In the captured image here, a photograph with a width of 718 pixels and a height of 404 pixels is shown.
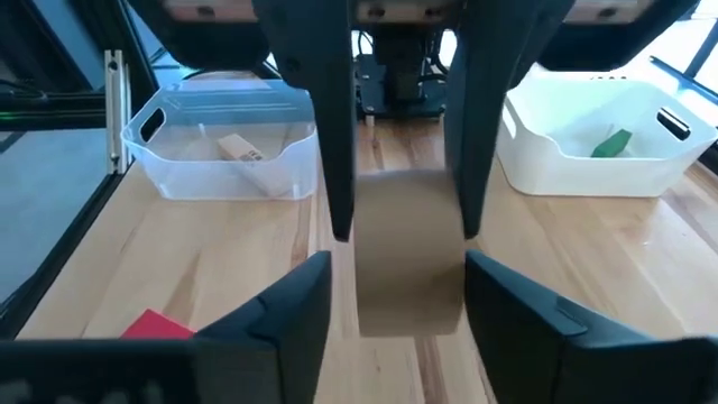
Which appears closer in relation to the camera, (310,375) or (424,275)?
(310,375)

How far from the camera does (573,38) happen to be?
5.75 inches

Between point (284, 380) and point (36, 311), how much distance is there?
361 millimetres

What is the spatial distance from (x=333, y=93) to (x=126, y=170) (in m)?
0.443

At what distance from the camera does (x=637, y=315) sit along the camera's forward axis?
0.304 meters

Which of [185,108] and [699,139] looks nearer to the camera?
[699,139]

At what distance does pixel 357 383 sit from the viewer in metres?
0.264

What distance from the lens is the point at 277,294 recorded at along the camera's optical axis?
0.075 meters

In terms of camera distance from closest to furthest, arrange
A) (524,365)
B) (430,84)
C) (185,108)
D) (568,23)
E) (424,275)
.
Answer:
(524,365)
(424,275)
(568,23)
(185,108)
(430,84)

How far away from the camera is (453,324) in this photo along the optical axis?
11.1 centimetres

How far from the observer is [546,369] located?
2.52 inches

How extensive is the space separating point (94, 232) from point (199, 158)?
140 mm

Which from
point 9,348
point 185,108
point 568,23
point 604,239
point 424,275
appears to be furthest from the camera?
point 185,108

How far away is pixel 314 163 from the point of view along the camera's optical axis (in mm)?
390

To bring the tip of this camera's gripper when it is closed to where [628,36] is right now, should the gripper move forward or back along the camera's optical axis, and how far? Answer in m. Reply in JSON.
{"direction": "forward", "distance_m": 0.025}

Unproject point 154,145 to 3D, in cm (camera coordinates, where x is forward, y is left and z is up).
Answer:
(41.8, 24.6, 6.6)

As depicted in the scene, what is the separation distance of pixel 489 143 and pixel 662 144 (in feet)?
1.480

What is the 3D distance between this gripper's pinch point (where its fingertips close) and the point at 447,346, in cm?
20.6

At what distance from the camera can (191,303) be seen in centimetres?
31.0

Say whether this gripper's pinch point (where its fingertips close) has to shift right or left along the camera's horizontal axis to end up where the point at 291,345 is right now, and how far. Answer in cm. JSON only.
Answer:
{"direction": "left", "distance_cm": 2.4}

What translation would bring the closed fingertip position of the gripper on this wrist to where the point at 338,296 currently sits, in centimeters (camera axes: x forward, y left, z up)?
(20.8, 3.5, -6.3)

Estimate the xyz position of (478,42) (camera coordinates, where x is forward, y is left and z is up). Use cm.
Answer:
(10.4, -3.2, 4.6)

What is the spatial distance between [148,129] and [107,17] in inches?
5.76

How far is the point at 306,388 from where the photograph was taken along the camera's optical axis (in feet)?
0.254

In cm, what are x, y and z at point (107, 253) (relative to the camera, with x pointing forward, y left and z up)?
(34.9, 25.1, -4.9)

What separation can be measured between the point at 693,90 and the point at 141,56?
323.5 centimetres

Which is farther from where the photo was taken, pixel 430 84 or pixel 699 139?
pixel 430 84
